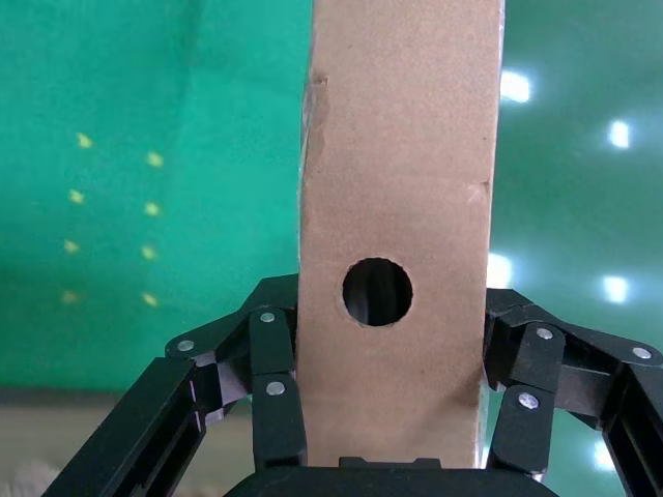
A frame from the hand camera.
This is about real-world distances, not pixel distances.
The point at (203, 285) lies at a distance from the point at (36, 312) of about 0.163 m.
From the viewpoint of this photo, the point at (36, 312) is 0.454 m away.
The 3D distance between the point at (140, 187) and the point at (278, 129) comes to 0.173 m.
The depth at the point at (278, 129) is 0.553 m.
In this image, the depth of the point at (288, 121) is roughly 0.558 m.
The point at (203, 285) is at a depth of 0.513 m.
